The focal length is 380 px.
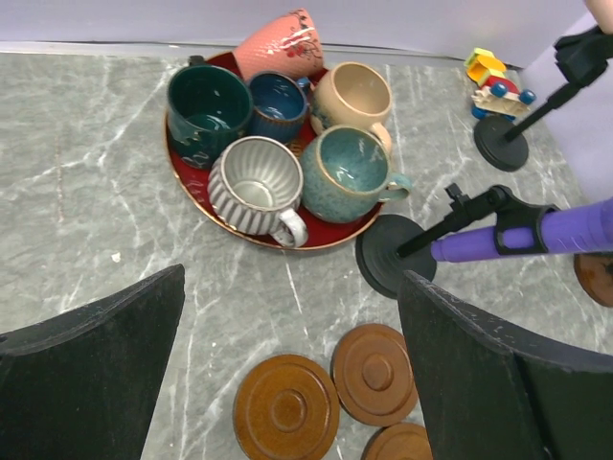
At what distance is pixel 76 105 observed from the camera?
43.3 centimetres

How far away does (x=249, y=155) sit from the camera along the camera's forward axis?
41.4 cm

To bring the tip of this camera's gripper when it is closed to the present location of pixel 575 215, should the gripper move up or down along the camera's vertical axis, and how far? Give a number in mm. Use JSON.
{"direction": "up", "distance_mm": 30}

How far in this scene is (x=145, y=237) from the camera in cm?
40.2

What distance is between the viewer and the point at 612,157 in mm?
671

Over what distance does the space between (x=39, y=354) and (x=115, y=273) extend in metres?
0.34

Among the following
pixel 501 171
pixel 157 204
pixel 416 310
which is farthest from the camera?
pixel 501 171

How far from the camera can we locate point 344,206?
1.375 feet

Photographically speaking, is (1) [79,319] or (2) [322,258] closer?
(1) [79,319]

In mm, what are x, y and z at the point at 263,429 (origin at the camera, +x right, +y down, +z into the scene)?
(-40, 191, 360)

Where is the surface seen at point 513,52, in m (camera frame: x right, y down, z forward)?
(0.422, -0.364, 0.750)

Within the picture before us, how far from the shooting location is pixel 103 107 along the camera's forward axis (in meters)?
0.44

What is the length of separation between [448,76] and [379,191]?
40.8cm

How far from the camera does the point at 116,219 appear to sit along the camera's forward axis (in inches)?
15.73

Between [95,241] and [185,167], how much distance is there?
127mm

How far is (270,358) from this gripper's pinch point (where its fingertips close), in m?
0.26

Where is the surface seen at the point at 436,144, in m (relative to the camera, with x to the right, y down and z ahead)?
(0.212, -0.143, 0.606)

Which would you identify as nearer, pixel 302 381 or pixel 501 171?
pixel 302 381

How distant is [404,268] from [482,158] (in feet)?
0.94

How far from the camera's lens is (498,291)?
1.744 ft

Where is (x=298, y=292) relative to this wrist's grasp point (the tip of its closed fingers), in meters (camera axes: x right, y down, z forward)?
(-0.002, 0.052, 0.285)

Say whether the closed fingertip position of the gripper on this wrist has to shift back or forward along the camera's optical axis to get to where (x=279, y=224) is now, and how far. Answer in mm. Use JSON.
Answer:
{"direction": "forward", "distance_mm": 253}

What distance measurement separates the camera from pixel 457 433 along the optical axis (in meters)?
0.09

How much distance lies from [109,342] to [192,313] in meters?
0.31

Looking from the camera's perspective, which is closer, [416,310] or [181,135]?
[416,310]

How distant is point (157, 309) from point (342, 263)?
0.36m

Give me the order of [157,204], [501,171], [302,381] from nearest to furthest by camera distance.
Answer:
[302,381]
[157,204]
[501,171]
